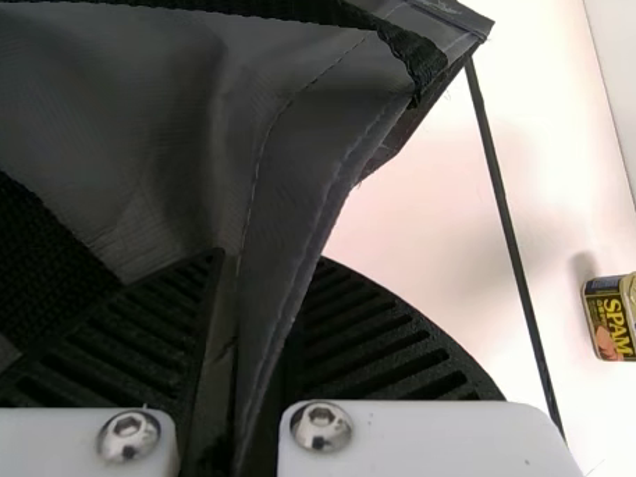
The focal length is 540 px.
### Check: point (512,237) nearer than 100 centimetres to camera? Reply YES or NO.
YES.

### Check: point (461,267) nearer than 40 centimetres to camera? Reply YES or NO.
NO.

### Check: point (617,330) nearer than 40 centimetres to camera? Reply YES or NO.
NO.

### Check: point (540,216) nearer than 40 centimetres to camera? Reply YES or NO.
NO.

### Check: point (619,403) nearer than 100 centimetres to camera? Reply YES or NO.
YES.

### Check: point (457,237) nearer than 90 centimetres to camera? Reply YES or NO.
YES.

